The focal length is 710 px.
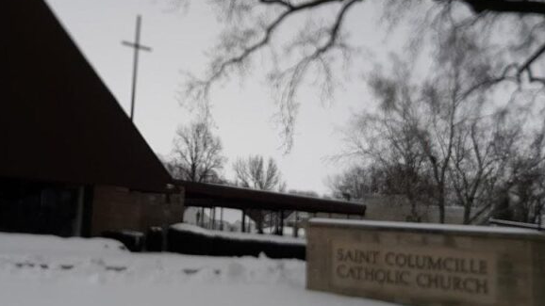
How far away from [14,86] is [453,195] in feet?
120

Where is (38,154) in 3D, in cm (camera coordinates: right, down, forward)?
(-578, 6, 1714)

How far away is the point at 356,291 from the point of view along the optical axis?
10998mm

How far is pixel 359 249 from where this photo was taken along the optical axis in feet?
36.4

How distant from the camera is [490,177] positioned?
39362 mm

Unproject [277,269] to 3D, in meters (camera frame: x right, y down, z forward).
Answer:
(0.08, 2.26, 14.04)

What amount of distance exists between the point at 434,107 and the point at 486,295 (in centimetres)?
1602

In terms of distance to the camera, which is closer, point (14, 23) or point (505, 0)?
point (505, 0)

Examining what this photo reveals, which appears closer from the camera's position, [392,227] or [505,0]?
[392,227]

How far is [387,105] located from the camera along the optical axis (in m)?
23.2

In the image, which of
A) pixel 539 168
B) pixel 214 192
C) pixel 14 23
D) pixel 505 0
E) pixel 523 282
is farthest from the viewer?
pixel 539 168

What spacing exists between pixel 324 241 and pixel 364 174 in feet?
153

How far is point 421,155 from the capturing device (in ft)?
124

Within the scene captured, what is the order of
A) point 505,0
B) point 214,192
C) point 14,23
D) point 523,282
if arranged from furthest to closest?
point 214,192, point 14,23, point 505,0, point 523,282

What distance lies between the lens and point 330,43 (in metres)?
17.3

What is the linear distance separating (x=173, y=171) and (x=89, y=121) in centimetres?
5318

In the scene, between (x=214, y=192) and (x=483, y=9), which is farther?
(x=214, y=192)

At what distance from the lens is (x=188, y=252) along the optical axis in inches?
806

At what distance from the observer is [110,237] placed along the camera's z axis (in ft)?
61.8

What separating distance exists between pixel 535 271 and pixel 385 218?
38914mm

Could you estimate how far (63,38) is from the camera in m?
19.4

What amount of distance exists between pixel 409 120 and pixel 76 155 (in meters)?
21.8

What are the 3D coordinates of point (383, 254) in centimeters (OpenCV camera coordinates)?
(161, 149, 1083)
